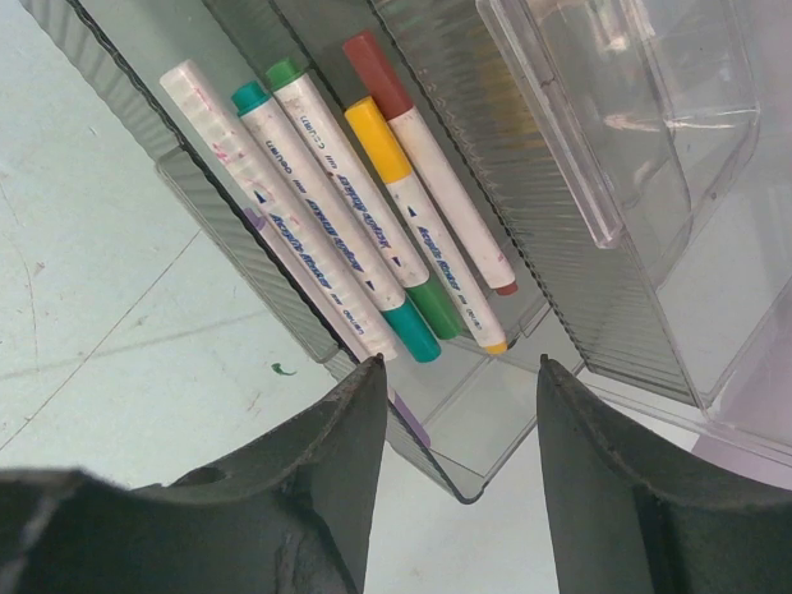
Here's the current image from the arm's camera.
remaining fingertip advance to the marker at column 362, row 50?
The marker at column 362, row 50: 10.9 centimetres.
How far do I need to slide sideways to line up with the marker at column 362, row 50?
3.5 centimetres left to line up with the marker at column 362, row 50.
